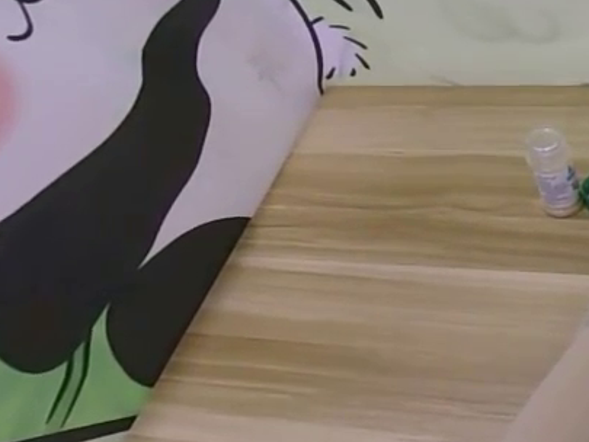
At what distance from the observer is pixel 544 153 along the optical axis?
565 mm

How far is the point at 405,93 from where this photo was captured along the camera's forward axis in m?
0.816

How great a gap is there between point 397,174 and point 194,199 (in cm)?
17.9

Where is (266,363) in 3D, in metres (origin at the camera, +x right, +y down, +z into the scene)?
(-0.016, 0.123, 0.661)

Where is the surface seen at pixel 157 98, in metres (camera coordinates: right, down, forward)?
(-0.102, -0.107, 0.641)

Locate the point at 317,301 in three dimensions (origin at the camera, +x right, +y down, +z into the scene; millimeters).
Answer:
(21, 73, 672)

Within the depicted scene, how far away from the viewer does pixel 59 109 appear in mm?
564

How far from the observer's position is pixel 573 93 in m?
0.722

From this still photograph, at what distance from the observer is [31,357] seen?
587 millimetres

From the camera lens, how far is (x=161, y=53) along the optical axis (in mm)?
645

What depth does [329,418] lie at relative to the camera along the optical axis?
606mm

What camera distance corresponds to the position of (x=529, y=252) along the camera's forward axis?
24.16 inches

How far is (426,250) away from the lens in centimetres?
65.7
